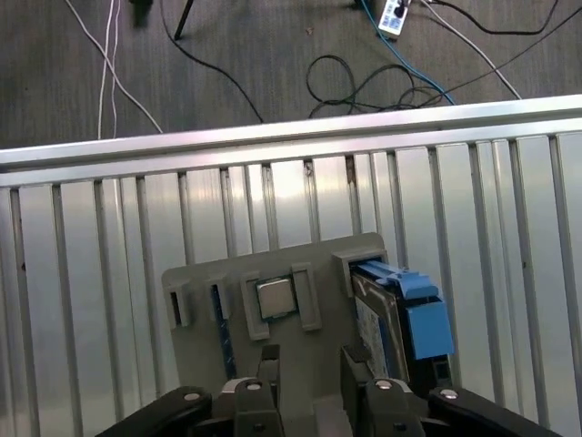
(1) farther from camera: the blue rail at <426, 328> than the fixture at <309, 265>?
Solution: nope
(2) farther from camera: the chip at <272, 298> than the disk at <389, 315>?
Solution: yep
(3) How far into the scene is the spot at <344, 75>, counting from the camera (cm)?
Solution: 119.8 centimetres
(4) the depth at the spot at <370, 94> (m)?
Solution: 1.200 metres
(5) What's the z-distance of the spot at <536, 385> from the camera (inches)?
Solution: 13.5 inches
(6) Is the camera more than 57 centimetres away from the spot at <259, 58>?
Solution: yep
